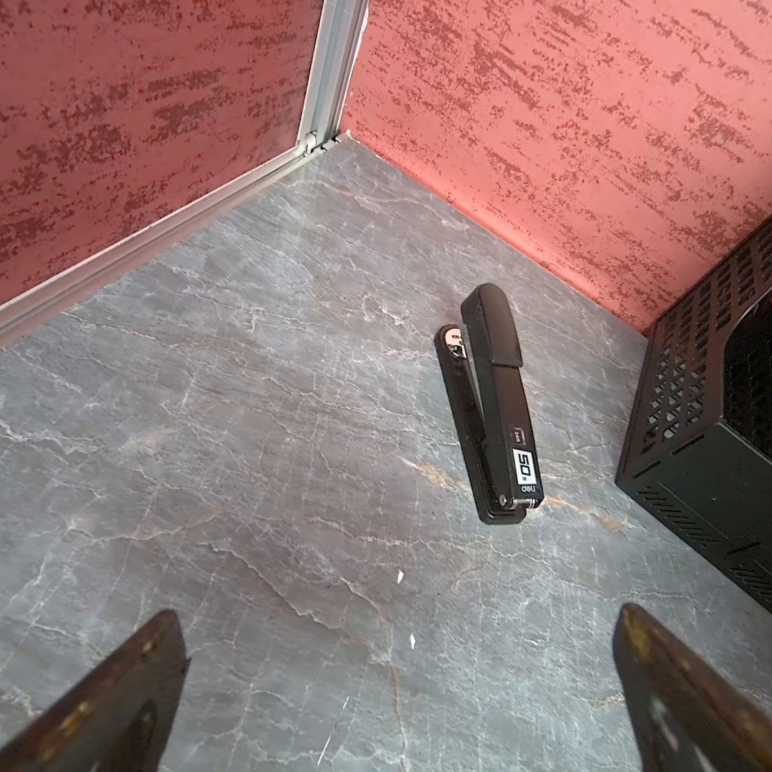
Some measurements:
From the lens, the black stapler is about 29.1 cm away.
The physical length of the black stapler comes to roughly 14.5 cm.
